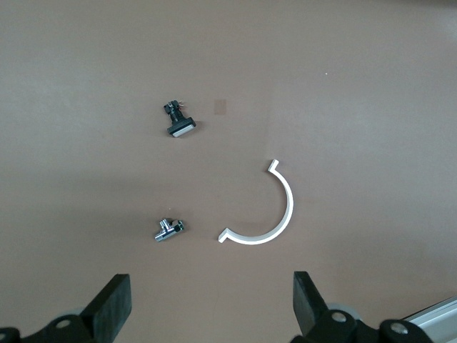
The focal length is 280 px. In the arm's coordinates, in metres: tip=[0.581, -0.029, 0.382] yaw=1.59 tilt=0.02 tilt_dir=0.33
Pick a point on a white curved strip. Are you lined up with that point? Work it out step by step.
White curved strip: pixel (227, 234)
Going straight down, the gripper lands at: (224, 185)
Offset right in the picture ≈ 0.004 m
Offset up in the picture ≈ -0.093 m
Picture right, in the arm's axes = (cos(yaw), sin(yaw)) = (cos(1.59), sin(1.59)) = (-0.019, 1.000)
Picture up, in the arm's axes = (-sin(yaw), cos(yaw)) = (-1.000, -0.019)
Move = offset right × picture right + offset up × picture up = 0.004 × (-0.019, 1.000) + (-0.093) × (-1.000, -0.019) = (0.093, 0.006) m
Goal = tip + move = (0.581, -0.029) + (0.093, 0.006) = (0.674, -0.023) m
Distance to move = √(0.093² + 0.006²) = 0.093 m
Lined up (within 0.02 m)? 0.093 ≥ 0.02, so no
